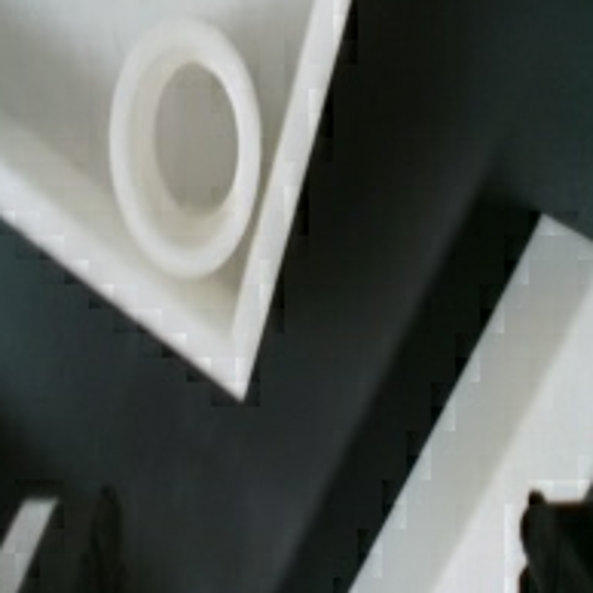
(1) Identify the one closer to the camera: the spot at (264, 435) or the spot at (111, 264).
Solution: the spot at (111, 264)
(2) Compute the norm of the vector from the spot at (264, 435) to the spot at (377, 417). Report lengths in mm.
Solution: 35mm
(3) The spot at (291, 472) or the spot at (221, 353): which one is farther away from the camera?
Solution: the spot at (291, 472)
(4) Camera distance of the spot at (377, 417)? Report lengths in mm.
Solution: 149mm
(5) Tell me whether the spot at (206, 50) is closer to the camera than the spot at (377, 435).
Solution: yes
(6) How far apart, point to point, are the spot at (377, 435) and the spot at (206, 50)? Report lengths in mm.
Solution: 83mm
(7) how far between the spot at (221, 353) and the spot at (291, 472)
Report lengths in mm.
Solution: 44mm
